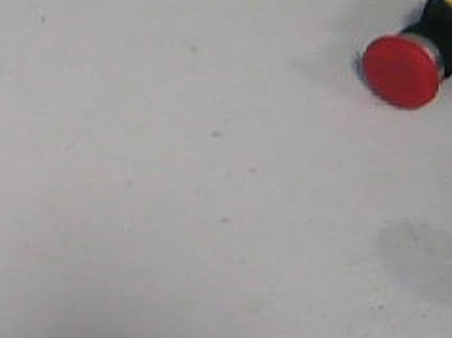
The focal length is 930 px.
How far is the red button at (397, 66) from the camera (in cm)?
43.6
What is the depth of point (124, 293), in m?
0.400
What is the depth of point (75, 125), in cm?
45.7
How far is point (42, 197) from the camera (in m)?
0.433
